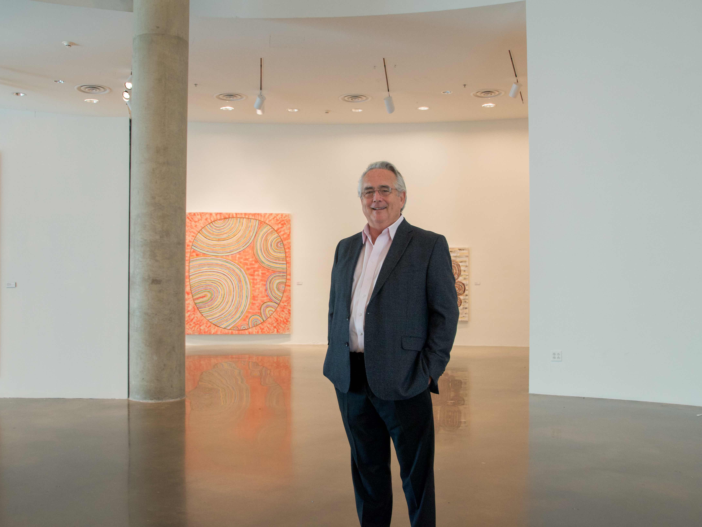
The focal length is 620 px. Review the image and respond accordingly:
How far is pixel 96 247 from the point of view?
670 centimetres

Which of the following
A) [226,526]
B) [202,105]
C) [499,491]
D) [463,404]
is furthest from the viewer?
[202,105]

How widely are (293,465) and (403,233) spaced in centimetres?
231

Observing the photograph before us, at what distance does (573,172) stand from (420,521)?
5464 millimetres

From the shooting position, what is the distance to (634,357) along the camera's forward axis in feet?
22.4

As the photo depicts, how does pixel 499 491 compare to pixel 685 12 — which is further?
pixel 685 12

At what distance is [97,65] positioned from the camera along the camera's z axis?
29.9 ft

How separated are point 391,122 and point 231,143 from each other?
10.5 ft

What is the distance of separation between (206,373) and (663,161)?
6.16 m

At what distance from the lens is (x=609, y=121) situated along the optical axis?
275 inches

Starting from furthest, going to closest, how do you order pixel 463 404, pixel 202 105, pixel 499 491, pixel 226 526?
1. pixel 202 105
2. pixel 463 404
3. pixel 499 491
4. pixel 226 526

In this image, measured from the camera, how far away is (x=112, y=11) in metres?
7.29

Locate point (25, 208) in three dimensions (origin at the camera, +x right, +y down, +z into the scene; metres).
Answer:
(-3.52, -0.60, 6.64)

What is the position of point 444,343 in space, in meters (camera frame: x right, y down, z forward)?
(0.38, 0.33, 2.58)

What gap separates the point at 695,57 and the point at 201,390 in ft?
21.4

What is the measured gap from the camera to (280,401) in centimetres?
658

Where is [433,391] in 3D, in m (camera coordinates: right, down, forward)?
(0.35, 0.55, 2.68)

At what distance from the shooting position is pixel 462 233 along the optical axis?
1209 cm

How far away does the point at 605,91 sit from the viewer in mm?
7025

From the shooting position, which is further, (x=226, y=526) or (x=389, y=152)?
(x=389, y=152)

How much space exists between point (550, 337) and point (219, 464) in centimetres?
429

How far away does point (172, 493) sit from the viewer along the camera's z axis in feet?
12.3

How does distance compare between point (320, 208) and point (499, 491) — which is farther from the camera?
point (320, 208)
